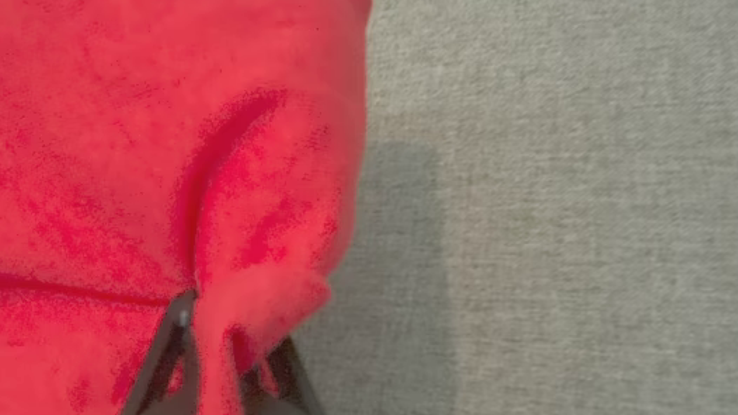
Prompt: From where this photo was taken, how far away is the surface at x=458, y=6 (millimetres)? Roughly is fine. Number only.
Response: 227

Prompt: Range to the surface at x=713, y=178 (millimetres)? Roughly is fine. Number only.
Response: 182

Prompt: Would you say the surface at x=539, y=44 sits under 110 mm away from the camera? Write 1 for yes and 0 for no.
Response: 0

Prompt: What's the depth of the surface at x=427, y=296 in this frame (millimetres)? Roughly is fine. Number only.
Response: 180

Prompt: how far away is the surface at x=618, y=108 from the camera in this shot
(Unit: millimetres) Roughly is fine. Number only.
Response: 196

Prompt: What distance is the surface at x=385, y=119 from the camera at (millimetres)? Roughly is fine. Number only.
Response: 209

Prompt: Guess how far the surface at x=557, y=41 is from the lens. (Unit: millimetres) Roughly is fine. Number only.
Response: 211

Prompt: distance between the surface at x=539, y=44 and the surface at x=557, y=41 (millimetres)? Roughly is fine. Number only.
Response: 5

